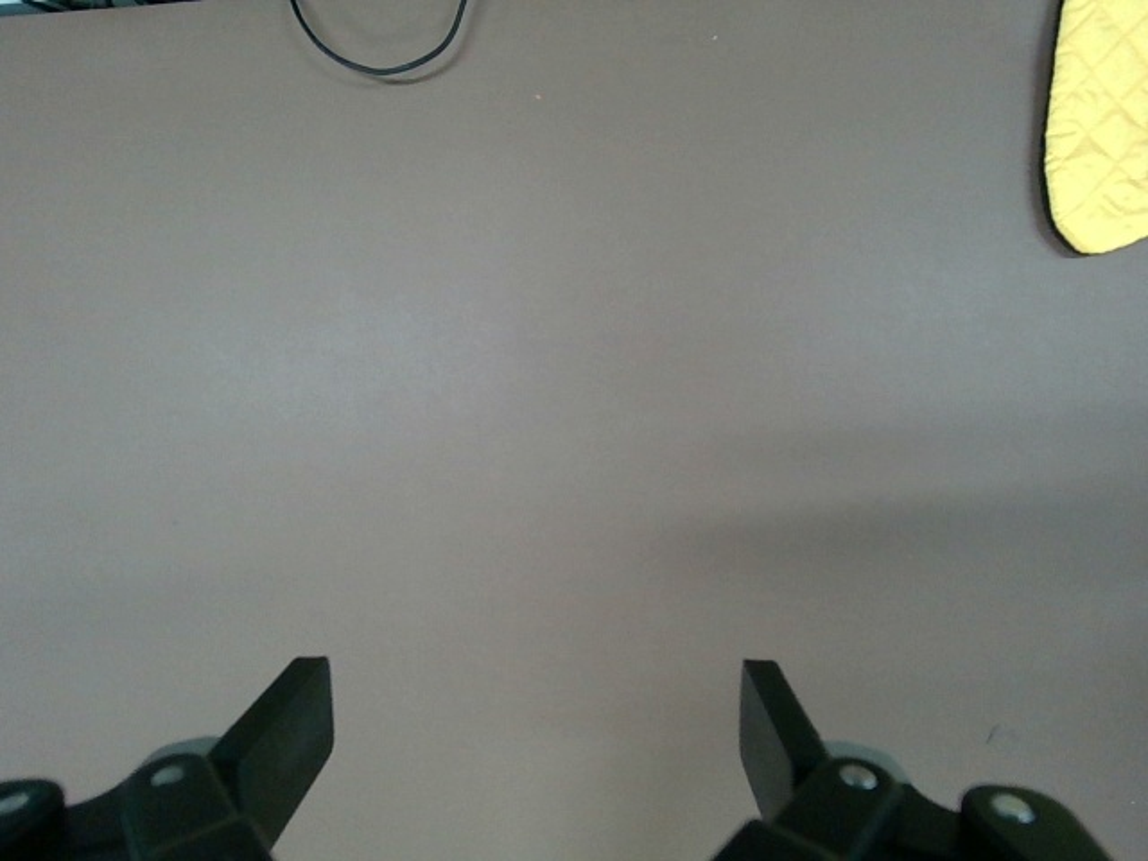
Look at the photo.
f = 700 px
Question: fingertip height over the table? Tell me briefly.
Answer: The fingertips are 0.440 m off the table.

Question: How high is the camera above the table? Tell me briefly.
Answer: The lens's height over the table is 0.600 m.

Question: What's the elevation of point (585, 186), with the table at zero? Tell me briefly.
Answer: Relative to the table, the height of point (585, 186) is 0.000 m.

